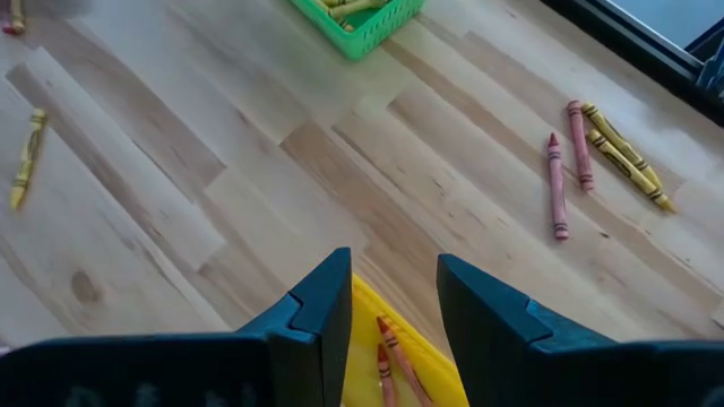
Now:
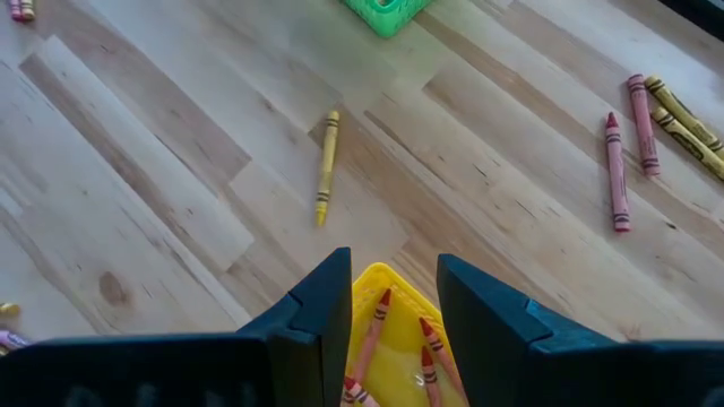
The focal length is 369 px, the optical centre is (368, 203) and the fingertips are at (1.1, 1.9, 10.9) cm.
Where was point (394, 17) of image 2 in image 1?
[360, 43]
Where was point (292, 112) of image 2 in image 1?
[265, 125]
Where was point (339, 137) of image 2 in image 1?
[308, 149]
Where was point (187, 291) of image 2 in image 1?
[158, 290]
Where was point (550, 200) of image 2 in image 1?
[499, 210]
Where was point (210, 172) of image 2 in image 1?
[187, 178]
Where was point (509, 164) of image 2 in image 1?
[463, 177]
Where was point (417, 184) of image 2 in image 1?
[379, 193]
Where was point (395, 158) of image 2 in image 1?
[359, 169]
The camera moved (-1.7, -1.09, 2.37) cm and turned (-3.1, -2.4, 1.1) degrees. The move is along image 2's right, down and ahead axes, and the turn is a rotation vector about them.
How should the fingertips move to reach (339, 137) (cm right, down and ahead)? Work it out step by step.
Match in image 1: (308, 149)
Lens distortion: small
Corrected for the turn = (308, 149) rotated by (3.1, 2.4, -1.1) degrees = (322, 130)
Disparity in x = 322 − 339 = -17 px
Pixels from centre = 322 − 368 = -46 px
Depth = (focal length × move right − pixels from centre × move ahead) / disparity = (369 × (-1.7) − (-46) × 2.37) / (-17) = (-627.3 − (-109.02)) / (-17) = -518.28 / (-17) = 30.5 cm
Right of the camera = (x − centre x) × depth / focal length = (339 − 368) × 30.5 / 369 = -2.4 cm
Down from the camera = (y − centre y) × depth / focal length = (137 − 203) × 30.5 / 369 = -5.5 cm
From the fingertips = (right, down, depth) − fingertips = (-2.4, -5.5, 30.5) − (1.1, 1.9, 10.9) = (-3.5, -7.4, 19.6) cm
Is that point where the fingertips would close? no
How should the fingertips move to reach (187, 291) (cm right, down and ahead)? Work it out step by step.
Match in image 1: (158, 290)
Lens distortion: small
Corrected for the turn = (158, 290) rotated by (3.1, 2.4, -1.1) degrees = (182, 271)
Disparity in y = 271 − 291 = -20 px
Pixels from centre = 271 − 203 = 68 px
Depth = (focal length × move down − pixels from centre × move ahead) / disparity = (369 × (-1.09) − 68 × 2.37) / (-20) = (-402.21 − 161.16) / (-20) = -563.37 / (-20) = 28.2 cm
Right of the camera ≈ -14.0 cm
Down from the camera ≈ 6.7 cm
From the fingertips = (right, down, depth) − fingertips = (-14.0, 6.7, 28.2) − (1.1, 1.9, 10.9) = (-15.1, 4.8, 17.3) cm
Is that point where the fingertips would close? no
